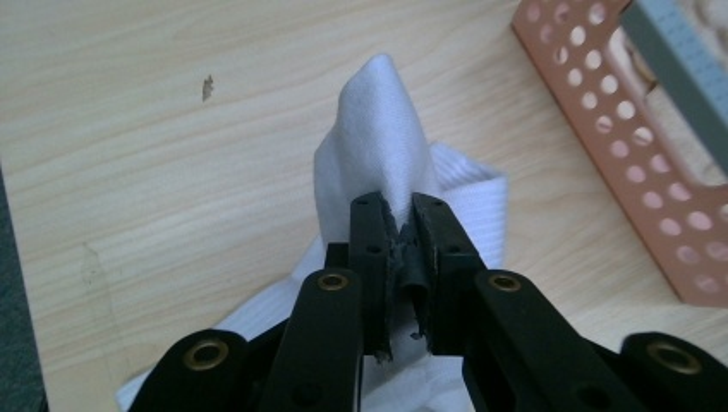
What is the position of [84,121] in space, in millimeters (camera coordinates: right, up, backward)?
(-153, 47, -202)

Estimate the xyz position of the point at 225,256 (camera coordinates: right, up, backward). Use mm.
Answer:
(-70, -25, -188)

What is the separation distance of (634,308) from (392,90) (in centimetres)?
17.7

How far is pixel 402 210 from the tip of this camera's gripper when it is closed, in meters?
0.007

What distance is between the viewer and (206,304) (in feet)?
0.597

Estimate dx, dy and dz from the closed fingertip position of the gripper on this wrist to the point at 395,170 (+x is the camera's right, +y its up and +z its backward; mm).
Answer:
(1, 19, -6)

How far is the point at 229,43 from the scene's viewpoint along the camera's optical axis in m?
0.220

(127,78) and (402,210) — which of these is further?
(127,78)

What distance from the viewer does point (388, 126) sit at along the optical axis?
122mm

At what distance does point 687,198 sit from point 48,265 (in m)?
0.303

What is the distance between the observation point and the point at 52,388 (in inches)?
6.62

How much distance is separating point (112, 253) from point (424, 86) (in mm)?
191

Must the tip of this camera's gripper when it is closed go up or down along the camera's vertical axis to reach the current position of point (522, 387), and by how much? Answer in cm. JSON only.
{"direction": "down", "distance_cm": 1.8}

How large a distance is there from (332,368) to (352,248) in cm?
3.4

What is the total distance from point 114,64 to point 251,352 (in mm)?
221

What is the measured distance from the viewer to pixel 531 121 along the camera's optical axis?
21.9 cm

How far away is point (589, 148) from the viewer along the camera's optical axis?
21.1 cm

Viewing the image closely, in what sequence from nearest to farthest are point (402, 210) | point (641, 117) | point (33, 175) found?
point (402, 210)
point (641, 117)
point (33, 175)

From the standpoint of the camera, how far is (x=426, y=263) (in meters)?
0.090

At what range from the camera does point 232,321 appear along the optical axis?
0.180 m

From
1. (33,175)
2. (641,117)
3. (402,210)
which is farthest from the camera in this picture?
(33,175)

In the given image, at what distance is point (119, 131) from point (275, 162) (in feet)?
0.286

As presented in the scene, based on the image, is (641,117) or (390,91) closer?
(390,91)

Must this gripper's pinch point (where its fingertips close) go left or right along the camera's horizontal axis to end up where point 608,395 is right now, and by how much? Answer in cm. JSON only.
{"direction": "right", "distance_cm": 2.2}

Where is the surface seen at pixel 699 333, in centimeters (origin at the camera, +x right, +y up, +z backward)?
(17.6, -6.7, -19.4)

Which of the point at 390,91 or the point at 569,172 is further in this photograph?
the point at 569,172

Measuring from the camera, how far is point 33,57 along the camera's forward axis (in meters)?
0.210
